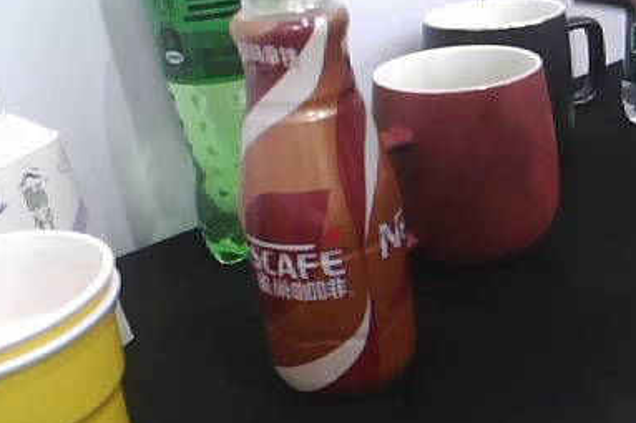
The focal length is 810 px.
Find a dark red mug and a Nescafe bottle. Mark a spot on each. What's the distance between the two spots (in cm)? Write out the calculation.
Dark red mug: at (469, 146), depth ≈ 34.7 cm
Nescafe bottle: at (321, 178), depth ≈ 25.8 cm
Difference in the image plane ≈ 5.9 cm
Depth difference = 34.7 − 25.8 = 8.9 cm
Total distance = √(difference in the image plane² + depth difference²) = √(5.9² + 8.9²) = 10.7 cm
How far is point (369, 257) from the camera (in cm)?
27.1
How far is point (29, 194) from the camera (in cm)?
28.9
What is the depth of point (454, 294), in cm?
35.0
